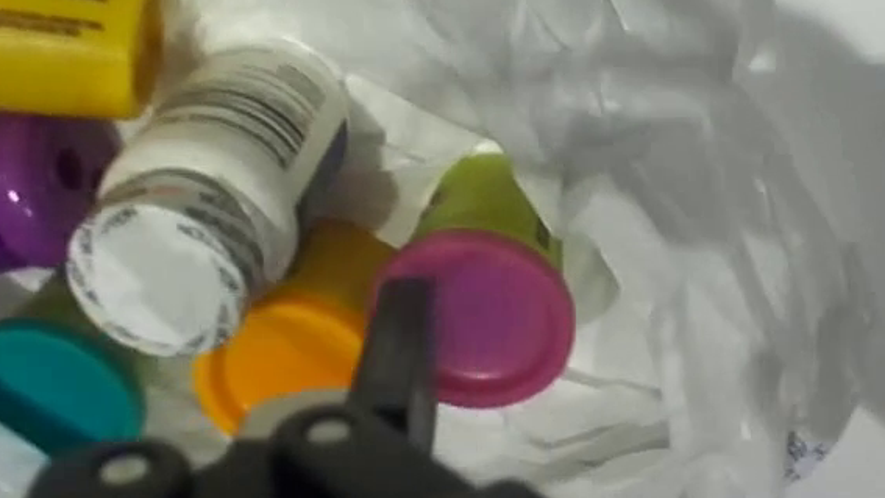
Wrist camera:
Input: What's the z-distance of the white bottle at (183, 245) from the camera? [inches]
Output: Somewhere near 9 in.
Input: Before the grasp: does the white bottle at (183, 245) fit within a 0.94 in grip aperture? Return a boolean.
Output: False
